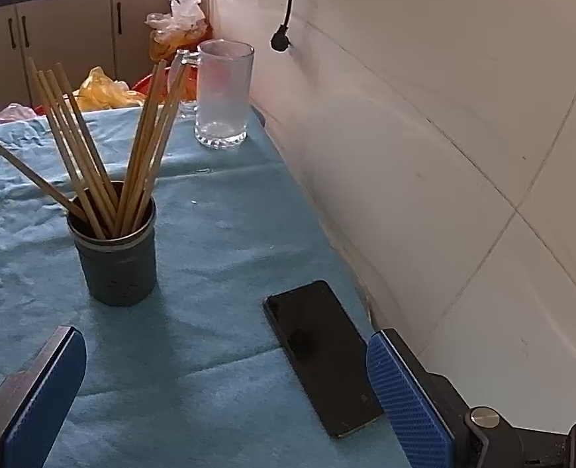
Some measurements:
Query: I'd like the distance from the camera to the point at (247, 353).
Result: 373mm
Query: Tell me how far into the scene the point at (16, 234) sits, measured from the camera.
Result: 405mm
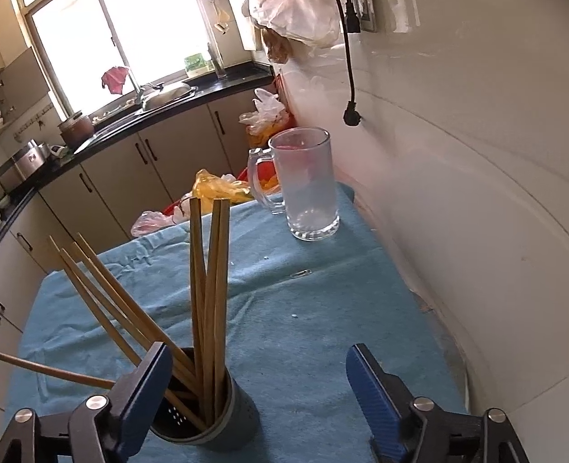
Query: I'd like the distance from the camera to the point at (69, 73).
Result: 1254mm
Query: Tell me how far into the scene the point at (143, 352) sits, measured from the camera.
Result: 306mm
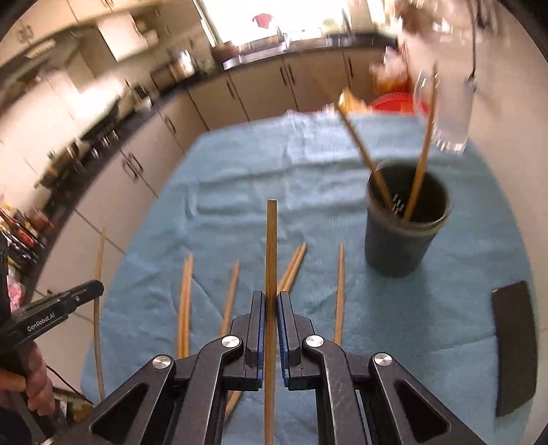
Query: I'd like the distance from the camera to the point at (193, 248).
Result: 323mm
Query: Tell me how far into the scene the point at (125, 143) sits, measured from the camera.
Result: 906mm
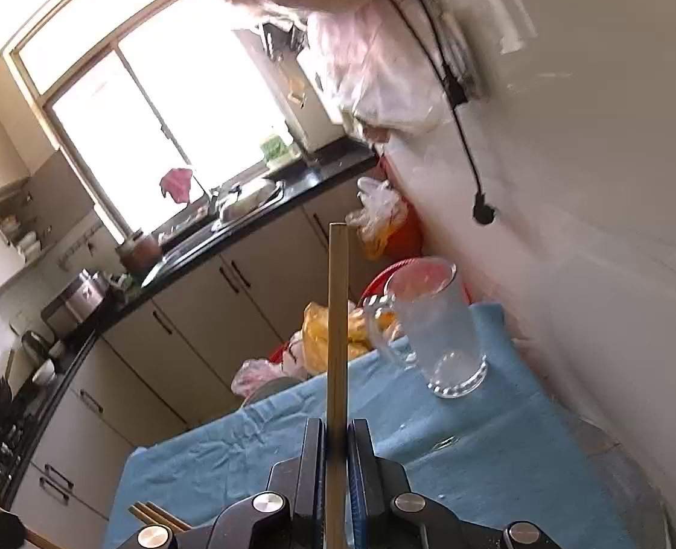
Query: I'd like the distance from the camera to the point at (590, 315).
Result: 386mm
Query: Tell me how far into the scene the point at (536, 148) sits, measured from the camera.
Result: 353mm
